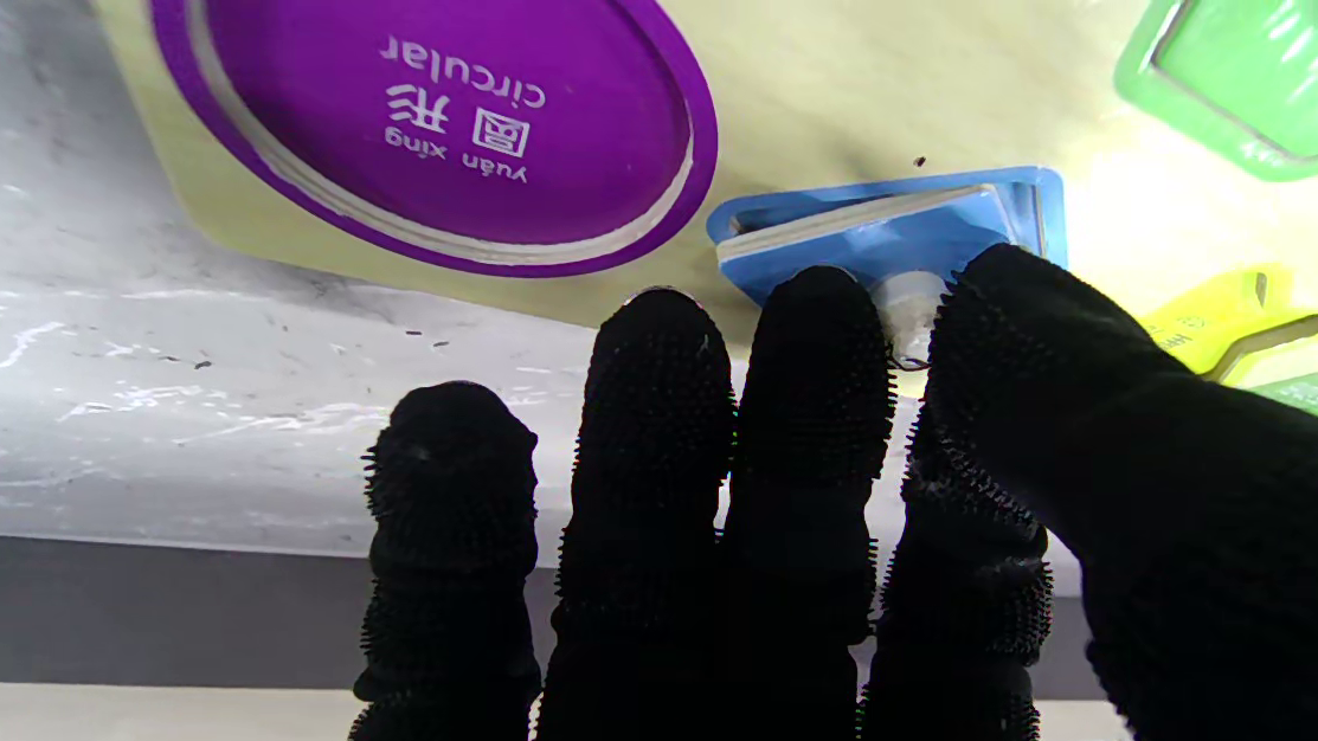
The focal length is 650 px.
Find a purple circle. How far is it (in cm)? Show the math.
Location: (507, 116)
Endpoints: (217, 138), (715, 138)
Span in pixels = 715 − 217 = 498 px
True span ≈ 5.0 cm
Distance = focal length × true span ÷ span in pixels = 650 × 5.0 ÷ 498 = 6.5 cm
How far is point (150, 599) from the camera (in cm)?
29.5
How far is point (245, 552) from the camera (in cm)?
31.5
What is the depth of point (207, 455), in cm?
17.6
